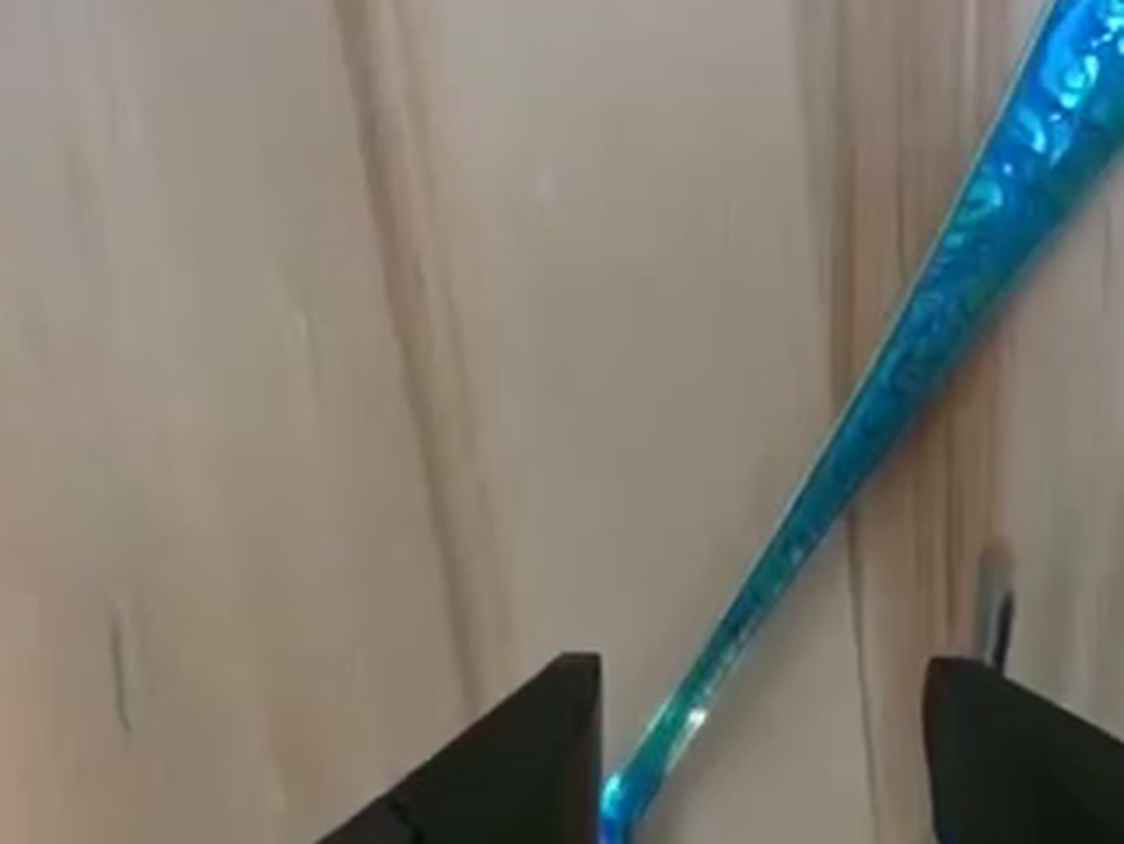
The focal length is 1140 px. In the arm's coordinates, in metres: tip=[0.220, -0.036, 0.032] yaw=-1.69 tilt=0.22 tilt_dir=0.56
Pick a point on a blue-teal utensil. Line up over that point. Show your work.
Blue-teal utensil: pixel (940, 320)
Going straight down, the gripper lands at: (788, 591)
Error right in the image ≈ 0.019 m
Error up in the image ≈ 0.036 m
Image right, in the arm's axes = (cos(yaw), sin(yaw)) = (cos(-1.69), sin(-1.69)) = (-0.119, -0.993)
Image up, in the arm's axes = (-sin(yaw), cos(yaw)) = (0.993, -0.119)
Move = error right * image right + error up * image up = 0.019 * (-0.119, -0.993) + 0.036 * (0.993, -0.119) = (0.033, -0.023) m
New position = tip + move = (0.220, -0.036) + (0.033, -0.023) = (0.253, -0.059) m
Length of the move = sqrt(0.033^2 + (-0.023)^2) = 0.040 m
Already lined up (within 0.02 m)? 0.040 >= 0.02, so no
